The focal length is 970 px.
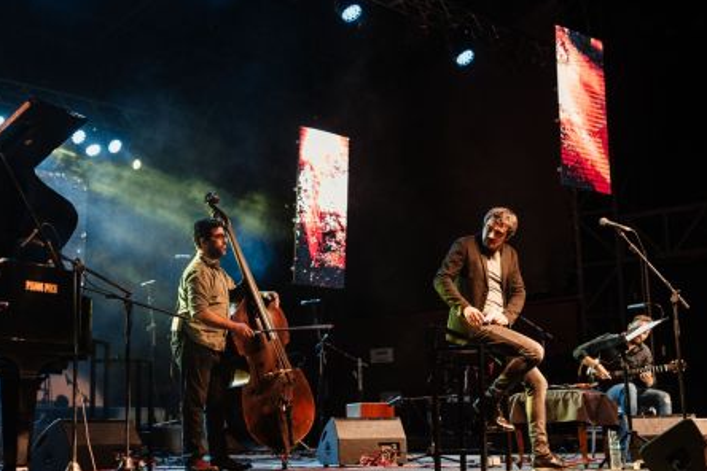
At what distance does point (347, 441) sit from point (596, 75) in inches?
239

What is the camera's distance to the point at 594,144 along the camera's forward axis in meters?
11.4

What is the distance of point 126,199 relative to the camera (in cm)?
1356

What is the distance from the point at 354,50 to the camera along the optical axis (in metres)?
14.1

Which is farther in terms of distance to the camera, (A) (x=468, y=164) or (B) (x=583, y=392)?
(A) (x=468, y=164)

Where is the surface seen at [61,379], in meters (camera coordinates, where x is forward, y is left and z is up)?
(11.77, 3.60, -1.79)

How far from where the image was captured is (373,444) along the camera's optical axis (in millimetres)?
7783

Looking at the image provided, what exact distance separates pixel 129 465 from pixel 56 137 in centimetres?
195

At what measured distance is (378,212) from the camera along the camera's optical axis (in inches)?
549

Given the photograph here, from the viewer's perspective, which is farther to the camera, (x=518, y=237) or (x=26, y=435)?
(x=518, y=237)

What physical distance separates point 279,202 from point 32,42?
4129 mm

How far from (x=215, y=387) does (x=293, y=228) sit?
650 centimetres

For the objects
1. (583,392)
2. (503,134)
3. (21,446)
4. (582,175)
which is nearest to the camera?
(21,446)

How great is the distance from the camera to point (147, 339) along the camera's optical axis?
1266cm

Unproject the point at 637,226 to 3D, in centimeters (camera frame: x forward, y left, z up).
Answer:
(1217, -342, 12)

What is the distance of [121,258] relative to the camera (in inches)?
527

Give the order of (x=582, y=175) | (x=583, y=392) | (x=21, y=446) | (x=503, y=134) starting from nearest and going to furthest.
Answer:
(x=21, y=446) < (x=583, y=392) < (x=582, y=175) < (x=503, y=134)

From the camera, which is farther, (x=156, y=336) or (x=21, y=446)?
(x=156, y=336)

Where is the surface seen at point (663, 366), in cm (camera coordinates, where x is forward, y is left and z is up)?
(725, -220, -93)

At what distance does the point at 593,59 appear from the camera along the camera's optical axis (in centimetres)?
1165

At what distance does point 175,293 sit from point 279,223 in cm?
178

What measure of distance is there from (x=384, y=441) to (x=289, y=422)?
45.0 inches

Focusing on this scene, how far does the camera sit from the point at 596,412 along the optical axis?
690 centimetres
